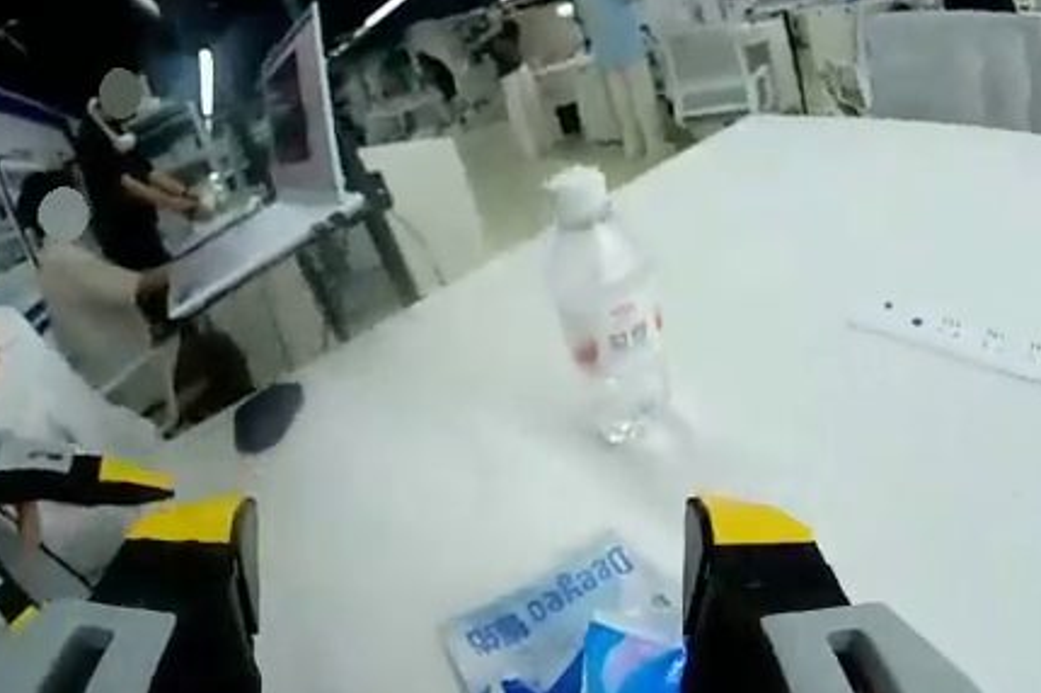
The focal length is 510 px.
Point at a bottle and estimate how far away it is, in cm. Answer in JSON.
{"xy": [601, 275], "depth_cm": 26.5}
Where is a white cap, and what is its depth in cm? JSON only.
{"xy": [579, 190], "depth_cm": 25.5}
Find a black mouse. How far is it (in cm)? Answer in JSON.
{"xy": [267, 415], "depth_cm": 47.5}
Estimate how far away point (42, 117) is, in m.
3.48
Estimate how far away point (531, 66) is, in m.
4.52
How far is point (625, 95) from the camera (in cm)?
353.8
